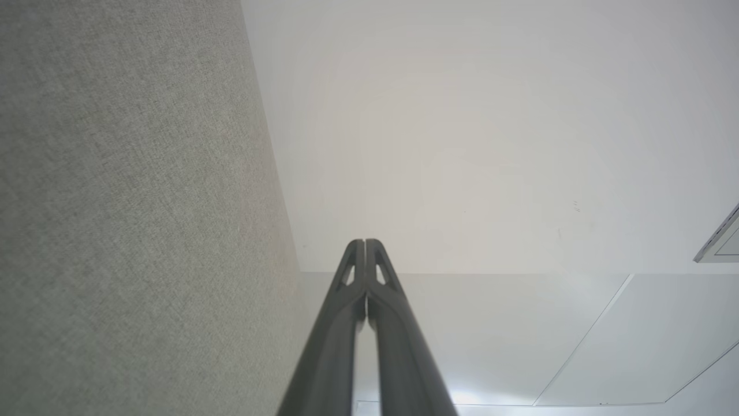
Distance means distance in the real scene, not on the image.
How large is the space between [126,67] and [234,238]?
0.152 metres

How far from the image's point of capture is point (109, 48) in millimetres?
133

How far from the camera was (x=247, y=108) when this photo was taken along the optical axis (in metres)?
0.290

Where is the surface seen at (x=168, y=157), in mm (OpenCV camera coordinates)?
(-125, -25, 173)

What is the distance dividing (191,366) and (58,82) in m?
0.188

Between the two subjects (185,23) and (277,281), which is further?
(277,281)

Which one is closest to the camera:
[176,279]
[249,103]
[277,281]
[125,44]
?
[125,44]

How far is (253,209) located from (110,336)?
0.173 metres

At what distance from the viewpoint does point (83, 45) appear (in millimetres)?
120

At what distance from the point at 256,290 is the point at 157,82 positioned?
214mm

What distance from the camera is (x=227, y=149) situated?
0.798 feet

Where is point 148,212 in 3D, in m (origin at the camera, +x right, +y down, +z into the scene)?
(-0.125, 0.008, 0.157)

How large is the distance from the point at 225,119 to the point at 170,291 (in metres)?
0.144

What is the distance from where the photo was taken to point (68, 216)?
0.378 feet

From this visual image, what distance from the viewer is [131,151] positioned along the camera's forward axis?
5.78 inches

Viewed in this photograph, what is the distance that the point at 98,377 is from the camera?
127mm

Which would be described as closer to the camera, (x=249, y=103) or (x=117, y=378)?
(x=117, y=378)

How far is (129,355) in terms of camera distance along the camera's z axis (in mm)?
145

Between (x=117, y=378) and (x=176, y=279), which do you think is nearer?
(x=117, y=378)

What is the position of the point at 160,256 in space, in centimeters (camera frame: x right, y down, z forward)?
(-12.5, 3.5, 16.6)

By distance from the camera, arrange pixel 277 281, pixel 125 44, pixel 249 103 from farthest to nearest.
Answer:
pixel 277 281 > pixel 249 103 > pixel 125 44

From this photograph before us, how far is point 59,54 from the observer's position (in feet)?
0.360
